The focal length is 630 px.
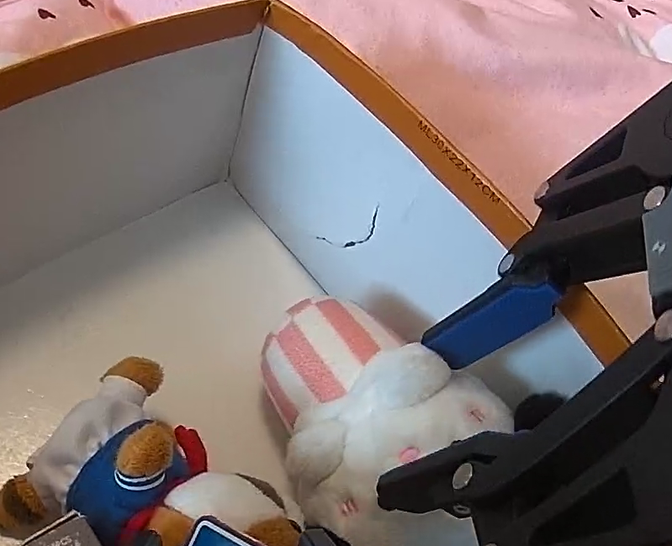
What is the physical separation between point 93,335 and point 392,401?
0.125m

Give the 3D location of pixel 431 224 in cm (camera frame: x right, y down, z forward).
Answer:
(3.3, -1.8, 21.7)

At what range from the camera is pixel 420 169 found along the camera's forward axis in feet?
0.692

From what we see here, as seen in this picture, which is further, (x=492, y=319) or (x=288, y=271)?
(x=288, y=271)

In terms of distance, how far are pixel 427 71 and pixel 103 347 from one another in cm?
19.4

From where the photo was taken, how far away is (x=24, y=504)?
0.159 meters

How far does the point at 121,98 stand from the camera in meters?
0.215

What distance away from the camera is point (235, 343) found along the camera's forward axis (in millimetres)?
248

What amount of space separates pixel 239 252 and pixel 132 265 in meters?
0.047

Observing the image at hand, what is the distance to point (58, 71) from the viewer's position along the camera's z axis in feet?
0.608

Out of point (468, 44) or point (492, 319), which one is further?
point (468, 44)

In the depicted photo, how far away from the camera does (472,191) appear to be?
200mm

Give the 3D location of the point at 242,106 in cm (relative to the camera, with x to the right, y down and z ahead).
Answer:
(-3.8, -7.2, 26.0)

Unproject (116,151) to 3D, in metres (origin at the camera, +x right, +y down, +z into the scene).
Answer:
(-0.083, -0.050, 0.231)

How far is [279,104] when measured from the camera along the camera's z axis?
0.245 m

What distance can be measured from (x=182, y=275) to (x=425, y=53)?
160 millimetres

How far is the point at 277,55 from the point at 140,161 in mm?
70

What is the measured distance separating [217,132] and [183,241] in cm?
5.0

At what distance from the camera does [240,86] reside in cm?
25.1

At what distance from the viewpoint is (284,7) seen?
0.748ft
